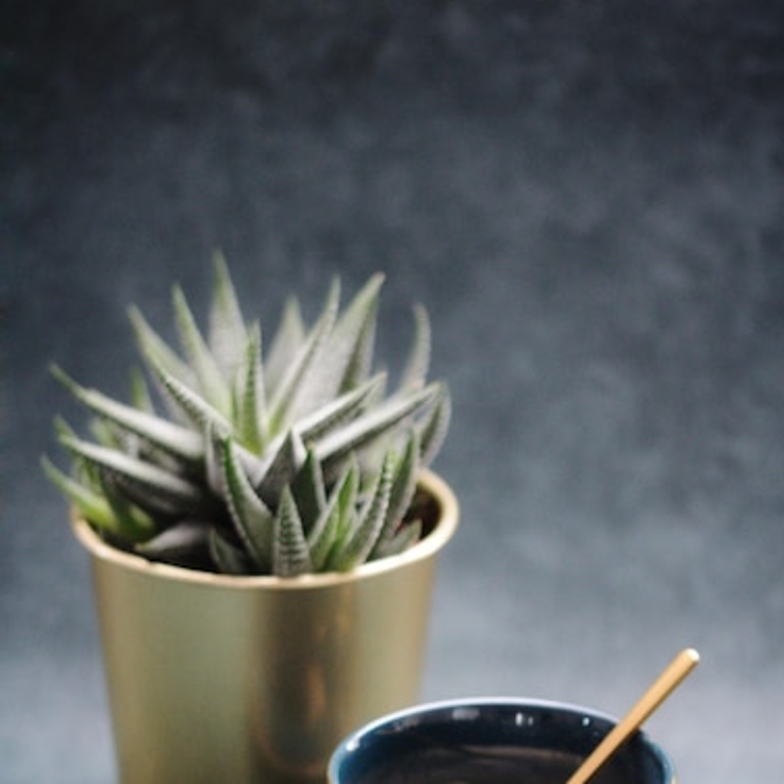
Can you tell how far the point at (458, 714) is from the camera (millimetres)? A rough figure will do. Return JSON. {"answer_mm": 868}
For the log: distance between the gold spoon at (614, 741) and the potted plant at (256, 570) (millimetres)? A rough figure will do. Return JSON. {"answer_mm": 133}
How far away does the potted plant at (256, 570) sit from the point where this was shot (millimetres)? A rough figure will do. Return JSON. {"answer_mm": 927}
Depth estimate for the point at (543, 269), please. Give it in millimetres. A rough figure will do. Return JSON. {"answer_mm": 1143}
